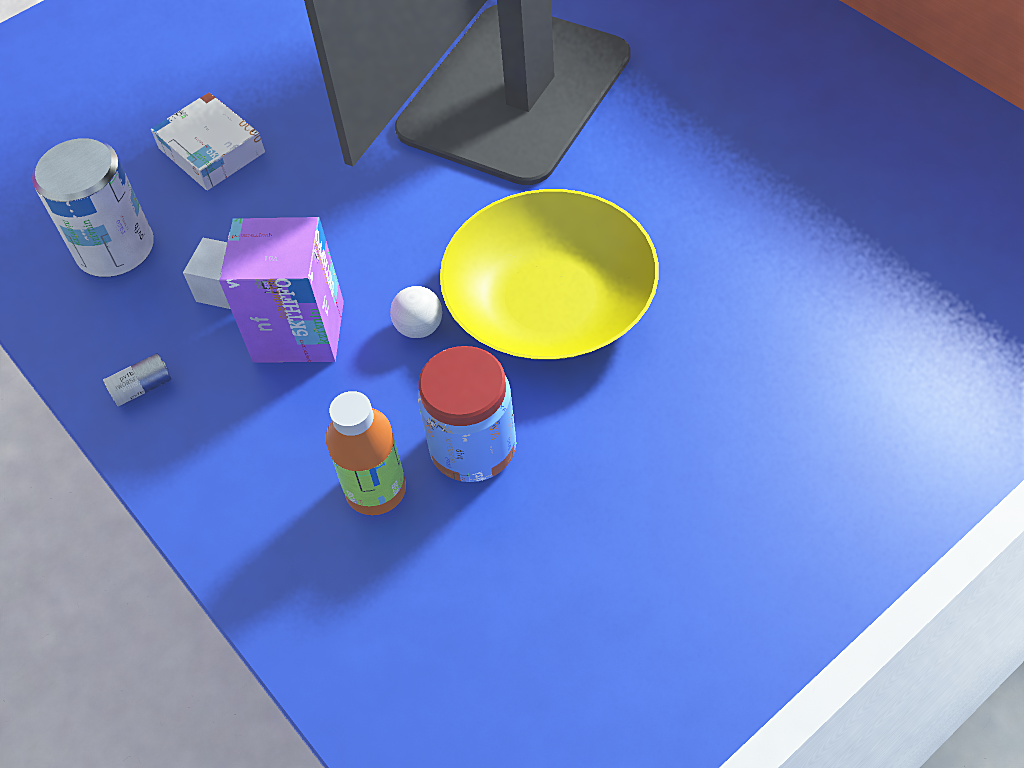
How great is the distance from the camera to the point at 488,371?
0.915 m

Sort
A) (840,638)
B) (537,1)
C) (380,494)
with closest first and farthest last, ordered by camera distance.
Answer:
(840,638), (380,494), (537,1)

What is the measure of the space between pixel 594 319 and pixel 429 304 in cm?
14.3

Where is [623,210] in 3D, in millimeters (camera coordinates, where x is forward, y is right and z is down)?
(1075, 98, -153)

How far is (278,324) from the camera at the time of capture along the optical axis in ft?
3.306

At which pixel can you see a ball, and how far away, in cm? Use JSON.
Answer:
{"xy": [416, 312], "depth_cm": 102.5}

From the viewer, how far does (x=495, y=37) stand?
1.257 m

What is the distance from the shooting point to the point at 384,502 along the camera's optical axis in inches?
37.48

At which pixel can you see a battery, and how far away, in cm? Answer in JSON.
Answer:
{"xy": [137, 379], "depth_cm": 102.5}

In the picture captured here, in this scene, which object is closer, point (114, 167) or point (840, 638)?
point (840, 638)

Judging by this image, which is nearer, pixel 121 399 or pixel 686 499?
pixel 686 499

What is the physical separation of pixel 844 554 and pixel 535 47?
0.551 m

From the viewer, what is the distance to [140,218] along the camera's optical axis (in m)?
1.103

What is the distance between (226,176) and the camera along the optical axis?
1.180m

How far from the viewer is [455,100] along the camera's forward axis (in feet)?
3.965

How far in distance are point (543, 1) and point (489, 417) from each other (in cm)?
43.8

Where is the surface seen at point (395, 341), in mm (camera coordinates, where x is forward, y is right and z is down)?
(1059, -101, -37)

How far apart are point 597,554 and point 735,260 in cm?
31.4

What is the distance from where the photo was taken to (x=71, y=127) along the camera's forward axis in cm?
123.6
